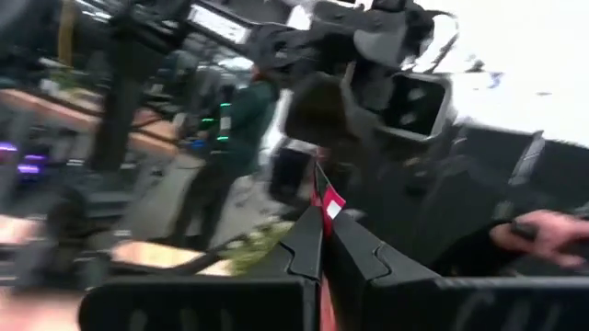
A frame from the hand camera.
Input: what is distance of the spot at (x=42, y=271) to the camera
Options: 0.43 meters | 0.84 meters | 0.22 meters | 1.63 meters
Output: 0.43 meters
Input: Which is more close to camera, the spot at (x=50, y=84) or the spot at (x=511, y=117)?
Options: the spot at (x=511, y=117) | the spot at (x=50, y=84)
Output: the spot at (x=50, y=84)
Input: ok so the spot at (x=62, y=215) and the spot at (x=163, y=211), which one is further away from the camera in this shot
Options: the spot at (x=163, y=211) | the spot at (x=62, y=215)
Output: the spot at (x=163, y=211)
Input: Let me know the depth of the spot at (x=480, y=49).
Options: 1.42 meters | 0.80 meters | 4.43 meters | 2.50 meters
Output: 2.50 meters
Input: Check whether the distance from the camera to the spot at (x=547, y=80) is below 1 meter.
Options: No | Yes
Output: No
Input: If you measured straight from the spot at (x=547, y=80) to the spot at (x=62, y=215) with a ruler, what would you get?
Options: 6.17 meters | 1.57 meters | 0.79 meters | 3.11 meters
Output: 3.11 meters
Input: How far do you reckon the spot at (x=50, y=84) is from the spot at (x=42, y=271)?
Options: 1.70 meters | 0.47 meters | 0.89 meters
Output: 1.70 meters
